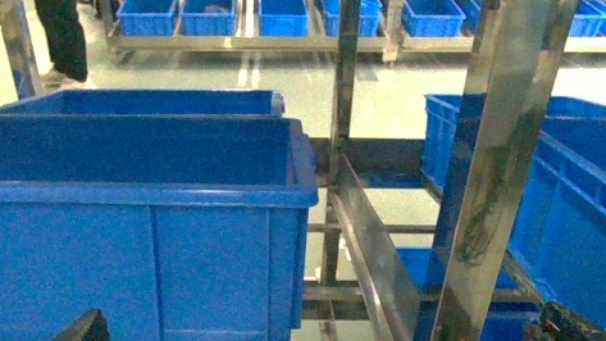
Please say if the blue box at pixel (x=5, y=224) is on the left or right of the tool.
left

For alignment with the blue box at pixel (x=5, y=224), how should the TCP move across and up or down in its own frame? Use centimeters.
left 23.5 centimeters / down 16.9 centimeters

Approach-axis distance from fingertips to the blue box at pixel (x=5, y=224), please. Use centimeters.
28.7 centimeters

